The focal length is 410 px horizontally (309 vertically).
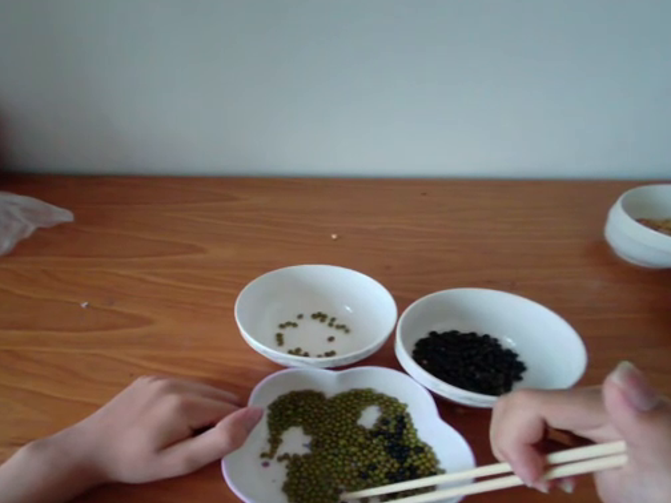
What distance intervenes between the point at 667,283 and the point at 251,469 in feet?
1.45

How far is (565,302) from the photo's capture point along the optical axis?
0.40 meters

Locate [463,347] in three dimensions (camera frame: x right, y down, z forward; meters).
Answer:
(0.099, 0.099, 0.323)

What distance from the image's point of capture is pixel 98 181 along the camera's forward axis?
57.9 centimetres

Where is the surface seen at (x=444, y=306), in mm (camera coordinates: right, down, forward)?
(81, 57, 323)

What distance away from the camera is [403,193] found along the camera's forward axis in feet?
1.81

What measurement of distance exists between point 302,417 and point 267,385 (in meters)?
0.04

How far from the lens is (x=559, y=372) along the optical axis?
0.27m

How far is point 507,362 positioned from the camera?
313mm

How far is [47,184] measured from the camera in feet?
1.87

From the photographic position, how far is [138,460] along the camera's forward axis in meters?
0.19

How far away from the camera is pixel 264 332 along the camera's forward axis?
31.8 centimetres

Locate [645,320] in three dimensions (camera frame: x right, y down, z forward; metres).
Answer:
(0.264, 0.083, 0.387)

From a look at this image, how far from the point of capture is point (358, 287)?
0.33 metres

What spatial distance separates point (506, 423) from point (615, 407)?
0.04 m

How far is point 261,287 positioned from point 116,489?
21.2 centimetres

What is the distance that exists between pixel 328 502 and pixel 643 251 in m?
0.40
